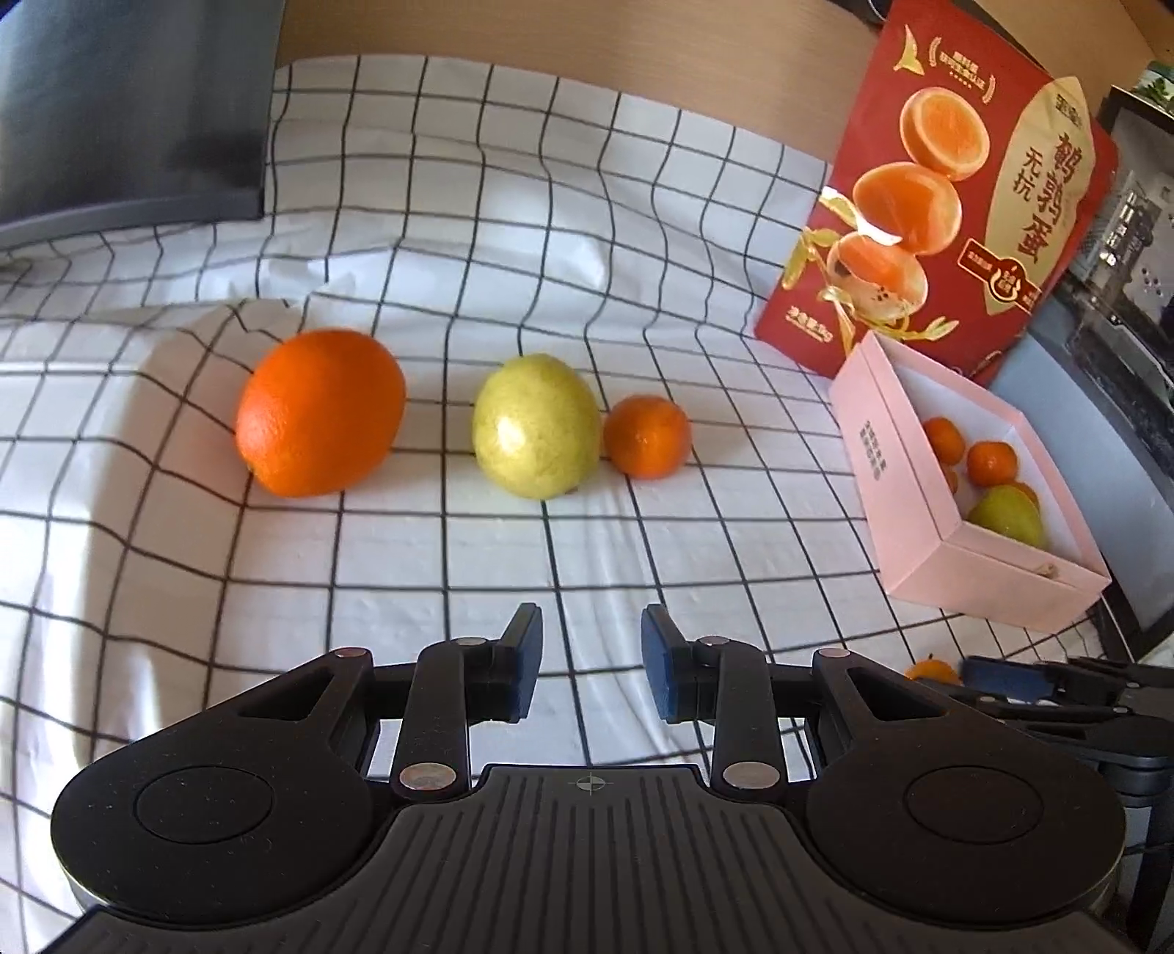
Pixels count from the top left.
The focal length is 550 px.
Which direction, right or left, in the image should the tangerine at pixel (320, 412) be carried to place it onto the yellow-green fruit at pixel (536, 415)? right
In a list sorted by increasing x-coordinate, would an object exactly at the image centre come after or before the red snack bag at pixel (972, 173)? before
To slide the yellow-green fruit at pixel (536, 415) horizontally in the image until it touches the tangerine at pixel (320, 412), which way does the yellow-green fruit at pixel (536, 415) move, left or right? left
